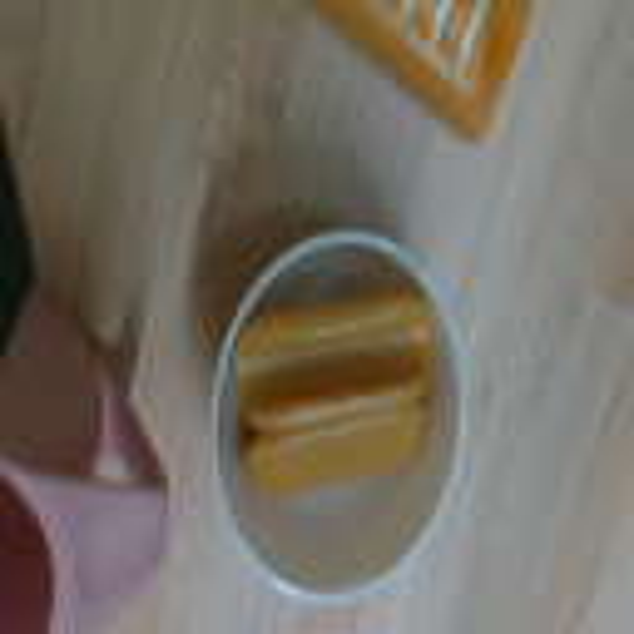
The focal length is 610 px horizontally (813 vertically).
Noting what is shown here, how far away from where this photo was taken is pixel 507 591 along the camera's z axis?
0.290 meters

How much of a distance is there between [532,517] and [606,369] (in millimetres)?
60

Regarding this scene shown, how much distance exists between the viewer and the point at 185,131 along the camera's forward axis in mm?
233

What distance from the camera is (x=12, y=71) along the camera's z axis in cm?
22.1

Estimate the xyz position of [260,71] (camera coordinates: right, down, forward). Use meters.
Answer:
(-0.022, -0.069, 0.231)

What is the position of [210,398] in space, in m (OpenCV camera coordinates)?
(-0.045, 0.026, 0.256)

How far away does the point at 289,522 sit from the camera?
24.2 centimetres

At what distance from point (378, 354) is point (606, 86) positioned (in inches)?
4.81

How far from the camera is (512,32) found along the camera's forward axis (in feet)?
0.705

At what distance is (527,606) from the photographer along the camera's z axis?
293 mm

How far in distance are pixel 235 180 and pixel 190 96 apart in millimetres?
28

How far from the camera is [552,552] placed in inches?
11.32

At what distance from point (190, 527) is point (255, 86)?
14.3cm

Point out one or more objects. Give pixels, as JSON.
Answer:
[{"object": "pink mug", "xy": [61, 507]}]

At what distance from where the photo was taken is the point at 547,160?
0.249m
